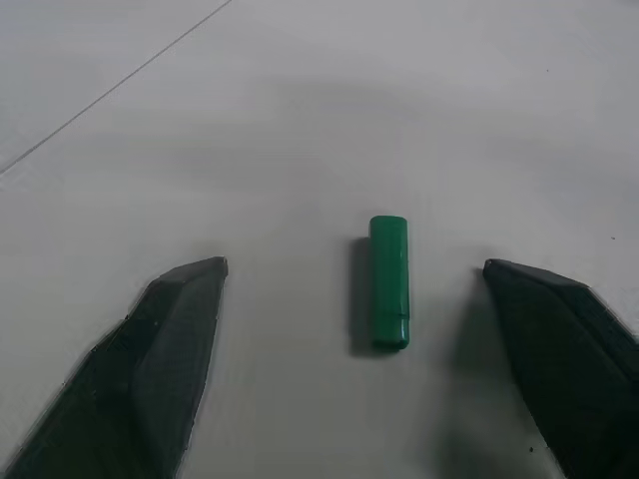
Question: From the image, estimate how long the green cap at (389, 230) really is. Use centimeters. No need to be exact. Say it as you would aloud.
Answer: Three centimetres

